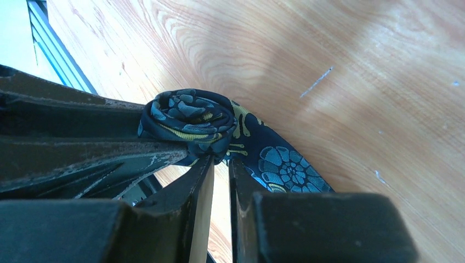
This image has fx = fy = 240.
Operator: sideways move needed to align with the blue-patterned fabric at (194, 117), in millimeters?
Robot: Left 13mm
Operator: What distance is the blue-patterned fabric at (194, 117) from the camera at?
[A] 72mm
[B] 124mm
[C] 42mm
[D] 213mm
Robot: [B] 124mm
